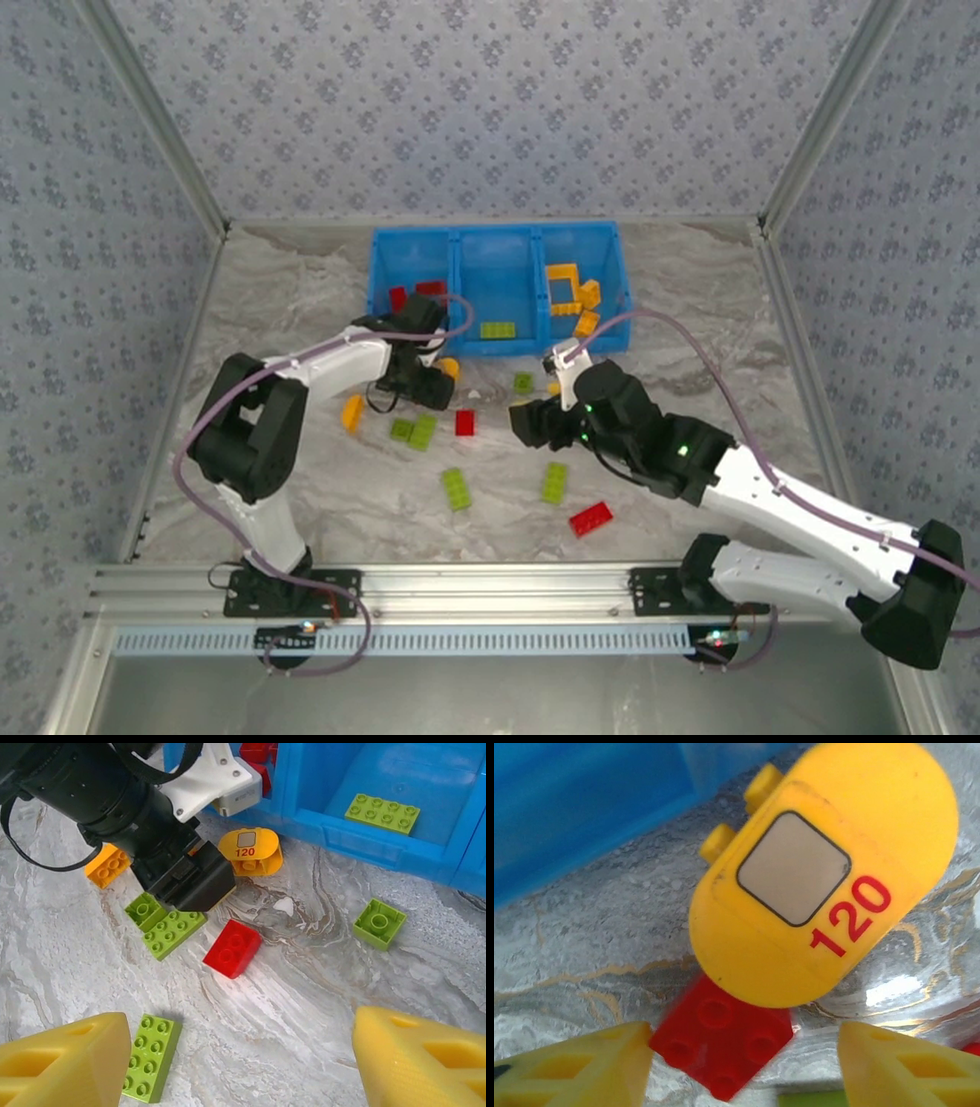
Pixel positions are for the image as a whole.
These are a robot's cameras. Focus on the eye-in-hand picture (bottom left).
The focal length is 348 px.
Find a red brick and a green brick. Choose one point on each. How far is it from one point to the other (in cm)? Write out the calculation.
Red brick: at (232, 947), depth ≈ 31.2 cm
Green brick: at (151, 1058), depth ≈ 28.4 cm
Gap across the image ≈ 11.0 cm
Depth gap = 31.2 − 28.4 = 2.8 cm
Distance = √(gap across the image² + depth gap²) = √(11.0² + 2.8²) = 11.4 cm
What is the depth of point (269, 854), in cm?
33.8
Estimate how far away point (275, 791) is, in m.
0.319
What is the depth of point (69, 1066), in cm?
6.4
